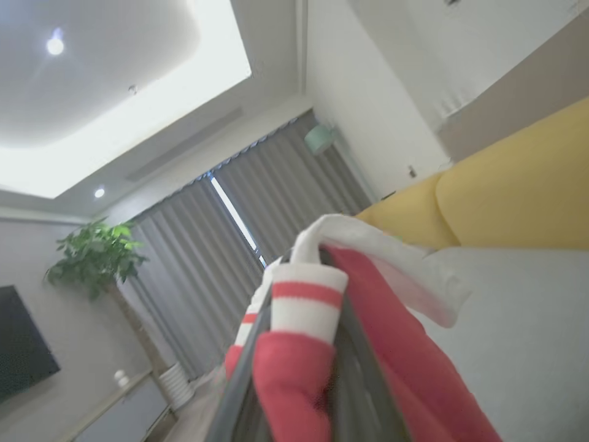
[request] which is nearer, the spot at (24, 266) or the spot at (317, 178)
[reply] The spot at (24, 266)
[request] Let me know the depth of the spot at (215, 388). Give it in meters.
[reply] 2.68 m
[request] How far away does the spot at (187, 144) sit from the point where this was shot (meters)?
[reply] 3.57 m
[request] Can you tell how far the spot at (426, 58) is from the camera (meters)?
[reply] 1.76 m
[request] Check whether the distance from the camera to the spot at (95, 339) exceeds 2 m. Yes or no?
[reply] Yes
